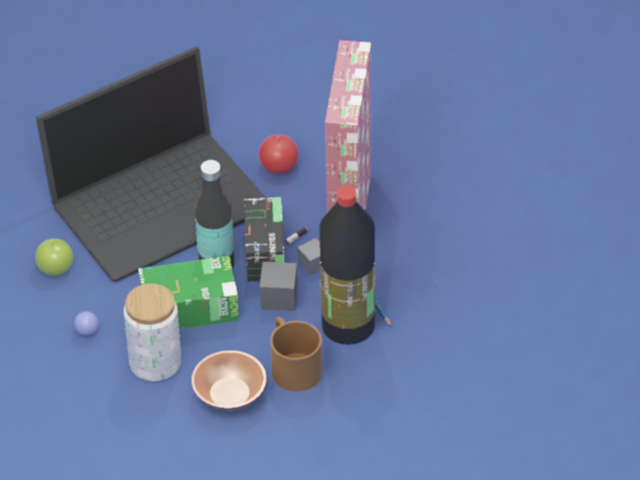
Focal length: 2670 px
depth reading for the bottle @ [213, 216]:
14.3 feet
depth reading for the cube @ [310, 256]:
14.6 feet
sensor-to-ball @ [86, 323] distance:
14.3 feet
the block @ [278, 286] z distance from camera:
14.3 feet
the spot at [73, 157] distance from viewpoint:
14.9 feet
